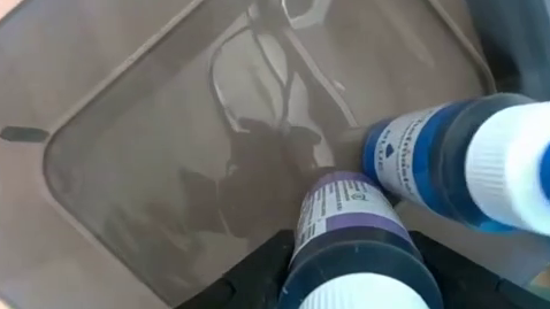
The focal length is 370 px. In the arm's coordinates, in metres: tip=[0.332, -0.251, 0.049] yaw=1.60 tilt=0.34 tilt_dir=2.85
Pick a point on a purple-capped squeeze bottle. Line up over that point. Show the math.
Purple-capped squeeze bottle: at (352, 265)
Spot straight below the gripper: (353, 247)
Offset right in the image ~ -0.008 m
Offset up in the image ~ 0.004 m
Image right, in the arm's axes = (cos(yaw), sin(yaw)) = (cos(1.60), sin(1.60)) = (-0.029, 1.000)
Image up, in the arm's axes = (-sin(yaw), cos(yaw)) = (-1.000, -0.029)
Move = offset right * image right + offset up * image up = -0.008 * (-0.029, 1.000) + 0.004 * (-1.000, -0.029) = (-0.004, -0.008) m
Target = tip + move = (0.332, -0.251) + (-0.004, -0.008) = (0.328, -0.259) m
Length of the move = sqrt((-0.004)**2 + (-0.008)**2) = 0.009 m
Lined up already (within 0.02 m)? 0.009 < 0.02, so yes
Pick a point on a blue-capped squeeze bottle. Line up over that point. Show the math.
Blue-capped squeeze bottle: at (491, 168)
Spot straight below the gripper: (353, 247)
Offset right in the image ~ 0.019 m
Offset up in the image ~ 0.022 m
Image right, in the arm's axes = (cos(yaw), sin(yaw)) = (cos(1.60), sin(1.60)) = (-0.029, 1.000)
Image up, in the arm's axes = (-sin(yaw), cos(yaw)) = (-1.000, -0.029)
Move = offset right * image right + offset up * image up = 0.019 * (-0.029, 1.000) + 0.022 * (-1.000, -0.029) = (-0.023, 0.018) m
Target = tip + move = (0.332, -0.251) + (-0.023, 0.018) = (0.309, -0.233) m
Length of the move = sqrt((-0.023)**2 + 0.018**2) = 0.029 m
Lined up already (within 0.02 m)? 0.029 >= 0.02, so no
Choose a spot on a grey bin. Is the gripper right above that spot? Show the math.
Grey bin: at (123, 176)
Spot straight below the gripper: (353, 247)
Offset right in the image ~ -0.087 m
Offset up in the image ~ 0.020 m
Image right, in the arm's axes = (cos(yaw), sin(yaw)) = (cos(1.60), sin(1.60)) = (-0.029, 1.000)
Image up, in the arm's axes = (-sin(yaw), cos(yaw)) = (-1.000, -0.029)
Move = offset right * image right + offset up * image up = -0.087 * (-0.029, 1.000) + 0.020 * (-1.000, -0.029) = (-0.017, -0.088) m
Target = tip + move = (0.332, -0.251) + (-0.017, -0.088) = (0.315, -0.339) m
Length of the move = sqrt((-0.017)**2 + (-0.088)**2) = 0.090 m
Lined up (within 0.02 m)? 0.090 >= 0.02, so no
